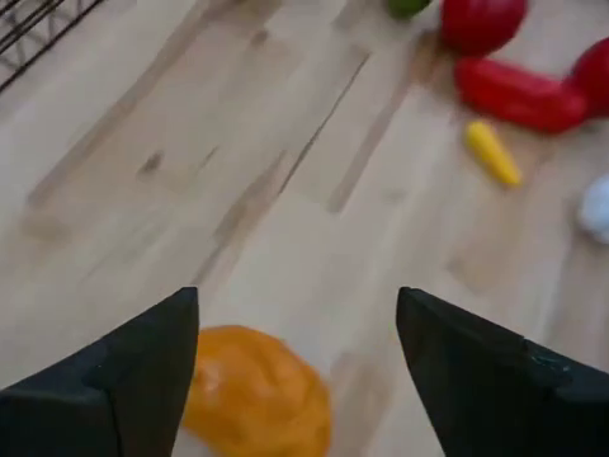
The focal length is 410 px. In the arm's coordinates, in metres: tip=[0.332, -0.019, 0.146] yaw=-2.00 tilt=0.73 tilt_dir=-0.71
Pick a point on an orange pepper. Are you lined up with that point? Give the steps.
Orange pepper: at (253, 390)
Spot straight below the gripper: (231, 341)
Offset right in the picture: about 0.009 m
Offset up in the picture: about -0.023 m
Picture right, in the arm's axes = (cos(yaw), sin(yaw)) = (cos(-2.00), sin(-2.00)) = (-0.416, -0.909)
Picture up, in the arm's axes = (-sin(yaw), cos(yaw)) = (0.909, -0.416)
Move = offset right * picture right + offset up * picture up = 0.009 * (-0.416, -0.909) + (-0.023) * (0.909, -0.416) = (-0.025, 0.001) m
New position = tip + move = (0.332, -0.019) + (-0.025, 0.001) = (0.307, -0.018) m
Length of the move = sqrt((-0.025)^2 + 0.001^2) = 0.025 m
Lined up (within 0.02 m)? 0.025 >= 0.02, so no
